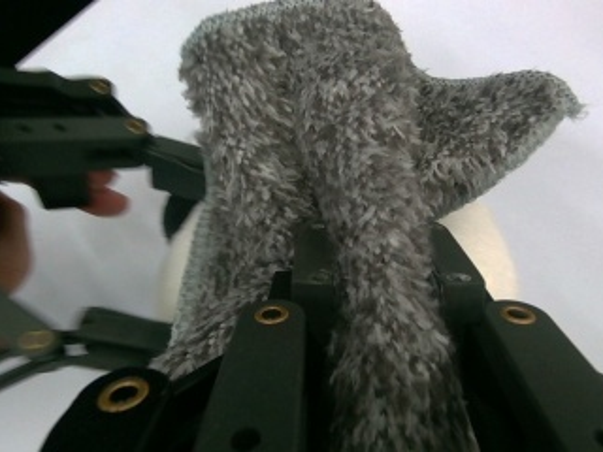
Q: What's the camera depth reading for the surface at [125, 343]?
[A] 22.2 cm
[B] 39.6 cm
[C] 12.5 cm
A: C
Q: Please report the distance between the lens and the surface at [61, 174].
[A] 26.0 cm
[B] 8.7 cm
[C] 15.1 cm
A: C
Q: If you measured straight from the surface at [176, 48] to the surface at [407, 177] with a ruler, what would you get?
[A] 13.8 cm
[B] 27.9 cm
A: B
